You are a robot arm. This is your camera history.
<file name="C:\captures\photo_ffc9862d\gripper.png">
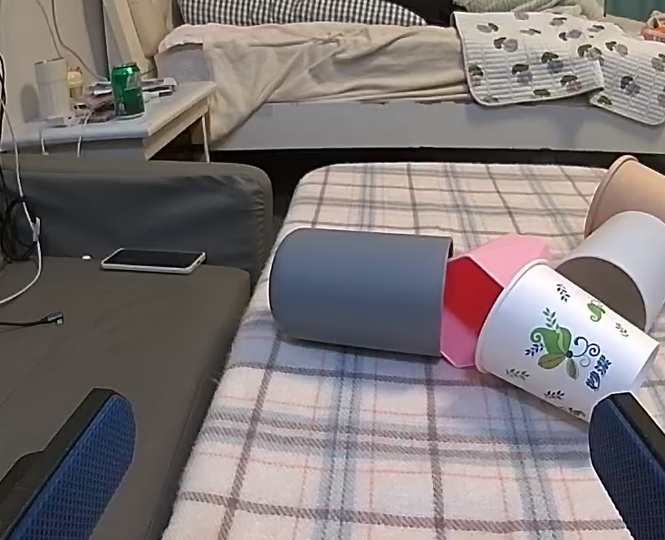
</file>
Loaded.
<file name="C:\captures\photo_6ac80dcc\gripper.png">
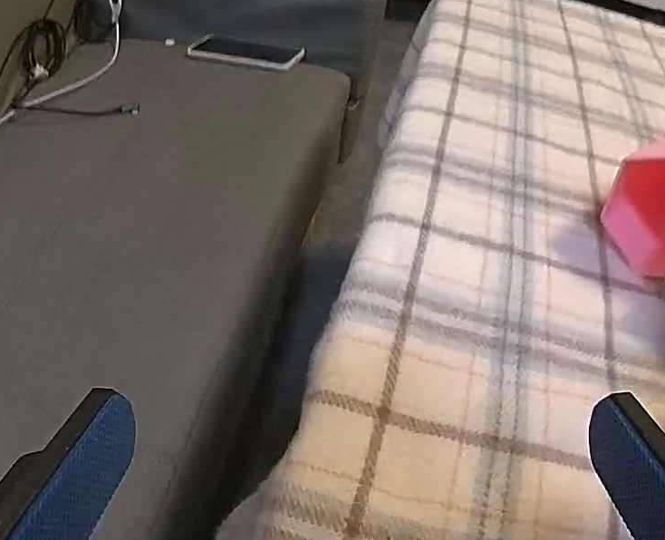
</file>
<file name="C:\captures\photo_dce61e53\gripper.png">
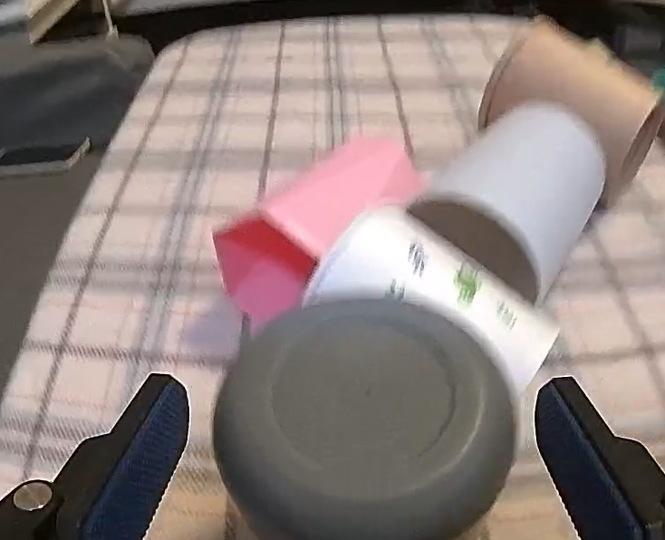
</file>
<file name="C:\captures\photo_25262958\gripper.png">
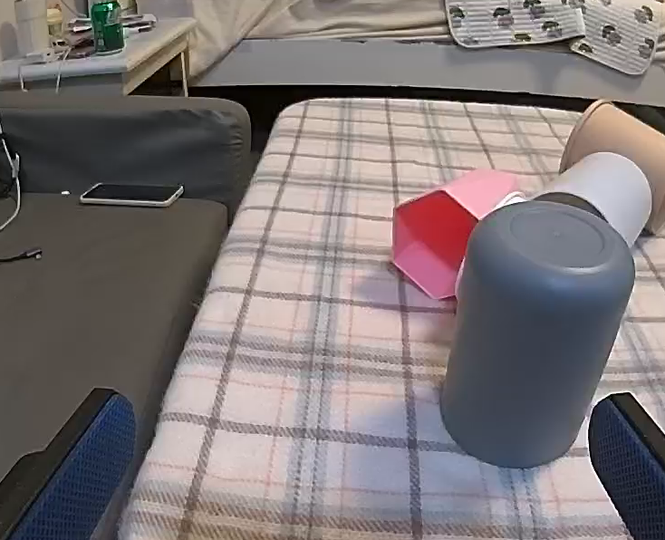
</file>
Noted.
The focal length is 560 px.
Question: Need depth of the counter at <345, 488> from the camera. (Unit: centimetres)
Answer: 22

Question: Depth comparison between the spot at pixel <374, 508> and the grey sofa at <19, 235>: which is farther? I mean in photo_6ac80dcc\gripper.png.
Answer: grey sofa at <19, 235>

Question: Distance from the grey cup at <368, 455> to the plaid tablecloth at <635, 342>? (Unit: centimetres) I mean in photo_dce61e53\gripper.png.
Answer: 19

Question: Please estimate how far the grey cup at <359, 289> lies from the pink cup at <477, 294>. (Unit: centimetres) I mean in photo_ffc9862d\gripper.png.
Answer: 6

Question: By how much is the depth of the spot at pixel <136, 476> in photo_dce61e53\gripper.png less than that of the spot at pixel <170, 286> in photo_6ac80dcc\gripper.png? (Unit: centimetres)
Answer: 41

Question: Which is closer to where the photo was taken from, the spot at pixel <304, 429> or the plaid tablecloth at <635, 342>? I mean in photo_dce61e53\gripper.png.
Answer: spot at pixel <304, 429>

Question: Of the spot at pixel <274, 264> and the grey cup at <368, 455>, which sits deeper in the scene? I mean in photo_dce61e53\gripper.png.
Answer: spot at pixel <274, 264>

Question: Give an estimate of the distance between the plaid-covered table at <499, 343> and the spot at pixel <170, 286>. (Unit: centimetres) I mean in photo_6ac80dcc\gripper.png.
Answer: 35

